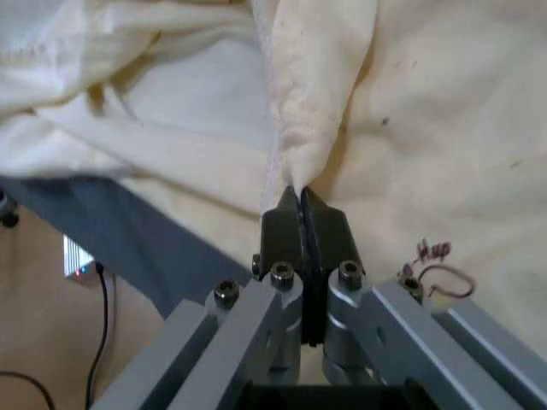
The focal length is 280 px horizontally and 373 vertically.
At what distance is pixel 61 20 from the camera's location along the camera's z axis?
231 millimetres

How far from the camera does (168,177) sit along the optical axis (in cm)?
18.6

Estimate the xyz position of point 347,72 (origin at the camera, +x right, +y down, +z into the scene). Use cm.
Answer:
(3.7, -4.9, 13.7)

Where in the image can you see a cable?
(105, 315)

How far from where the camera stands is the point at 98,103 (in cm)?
21.8

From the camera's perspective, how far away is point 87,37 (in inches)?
8.21

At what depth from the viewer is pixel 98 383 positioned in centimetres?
73.3

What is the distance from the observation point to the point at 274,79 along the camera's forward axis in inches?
5.56

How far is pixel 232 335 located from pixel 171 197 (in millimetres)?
140

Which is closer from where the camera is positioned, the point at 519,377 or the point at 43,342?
the point at 519,377

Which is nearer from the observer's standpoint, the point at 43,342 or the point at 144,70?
the point at 144,70

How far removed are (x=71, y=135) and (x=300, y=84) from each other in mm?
181

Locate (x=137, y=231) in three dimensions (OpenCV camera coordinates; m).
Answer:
(-0.098, 0.014, 0.204)

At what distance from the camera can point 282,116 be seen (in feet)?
0.454

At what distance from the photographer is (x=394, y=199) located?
140 mm

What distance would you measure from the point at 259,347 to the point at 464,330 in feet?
0.169

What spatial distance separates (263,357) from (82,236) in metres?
0.221

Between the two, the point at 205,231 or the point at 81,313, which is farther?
the point at 81,313
